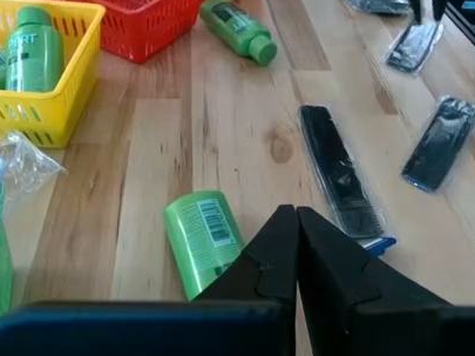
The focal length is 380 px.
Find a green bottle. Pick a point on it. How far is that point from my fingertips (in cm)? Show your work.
Where the fingertips would meet: pixel (295, 231), depth ≈ 11.0 cm
Green bottle: pixel (246, 35), depth ≈ 34.5 cm
Ahead = object depth - fingertip depth = 34.5 - 11.0 = 23.5 cm
Right of the fingertips ≈ -2.3 cm
Down from the fingertips ≈ -13.6 cm
Straight-line distance = √(ahead² + right² + down²) = √(23.5² + (-2.3)² + (-13.6)²) = 27.2 cm
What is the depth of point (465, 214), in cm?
25.9
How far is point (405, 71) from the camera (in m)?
0.375
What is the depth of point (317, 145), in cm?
28.9
